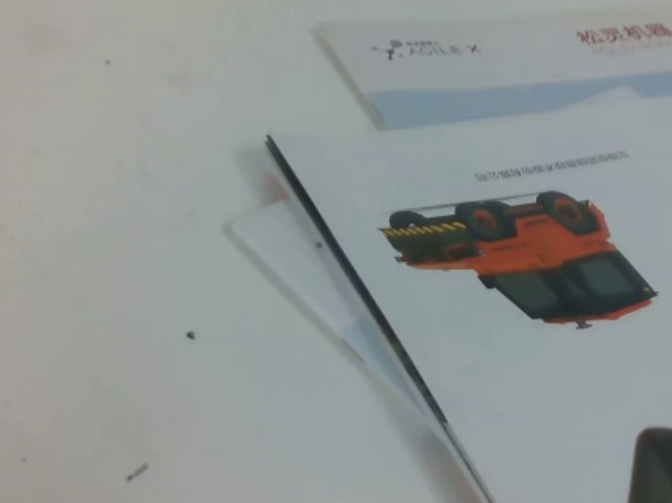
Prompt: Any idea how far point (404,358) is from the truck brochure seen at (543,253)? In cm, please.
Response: Estimated: 7.3 cm.

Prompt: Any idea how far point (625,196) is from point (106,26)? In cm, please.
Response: Estimated: 21.2 cm.

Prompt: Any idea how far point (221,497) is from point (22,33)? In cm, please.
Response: Estimated: 21.4 cm.

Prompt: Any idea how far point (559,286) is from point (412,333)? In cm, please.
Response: Estimated: 5.7 cm.

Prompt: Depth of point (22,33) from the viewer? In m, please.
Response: Depth: 0.375 m.

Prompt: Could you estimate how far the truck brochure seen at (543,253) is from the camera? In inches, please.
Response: The truck brochure seen at (543,253) sits about 12.9 in away.

